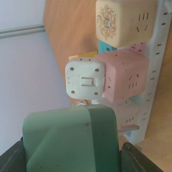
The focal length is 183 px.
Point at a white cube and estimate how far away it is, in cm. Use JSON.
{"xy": [86, 80], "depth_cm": 26.7}
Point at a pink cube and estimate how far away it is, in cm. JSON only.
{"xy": [124, 76], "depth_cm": 25.2}
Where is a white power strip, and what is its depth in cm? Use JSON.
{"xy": [155, 65], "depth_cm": 27.0}
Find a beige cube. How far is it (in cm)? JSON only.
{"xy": [124, 20], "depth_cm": 21.0}
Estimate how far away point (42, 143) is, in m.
0.084
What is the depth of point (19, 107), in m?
0.747
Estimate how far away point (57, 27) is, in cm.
66.4
